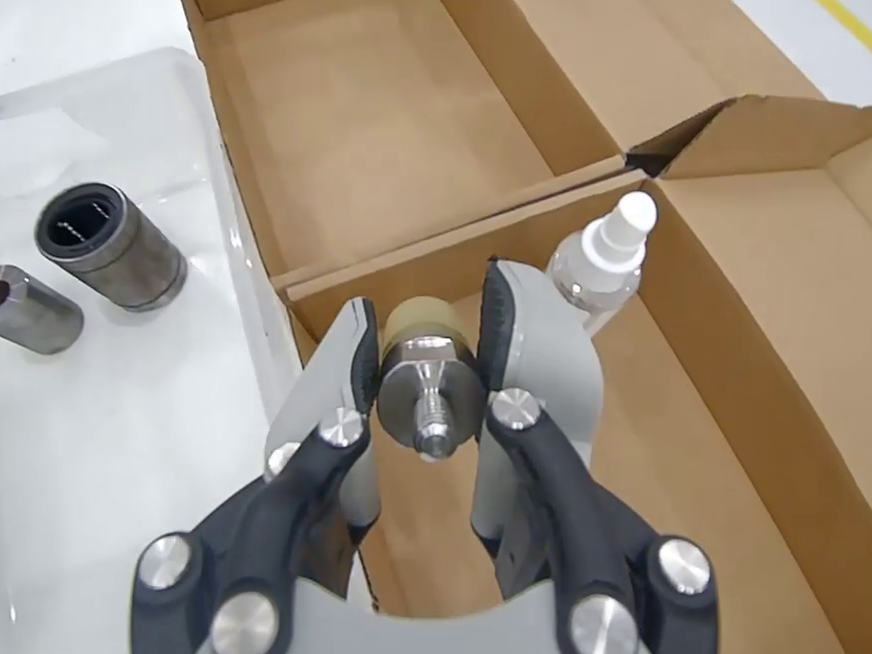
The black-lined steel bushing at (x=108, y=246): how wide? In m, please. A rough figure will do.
0.05
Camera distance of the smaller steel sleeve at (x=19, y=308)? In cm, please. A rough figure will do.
26
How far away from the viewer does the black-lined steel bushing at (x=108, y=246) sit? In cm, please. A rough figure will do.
25
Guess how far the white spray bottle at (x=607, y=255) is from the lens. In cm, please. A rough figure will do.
19
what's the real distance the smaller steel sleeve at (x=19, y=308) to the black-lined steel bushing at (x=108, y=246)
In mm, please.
67
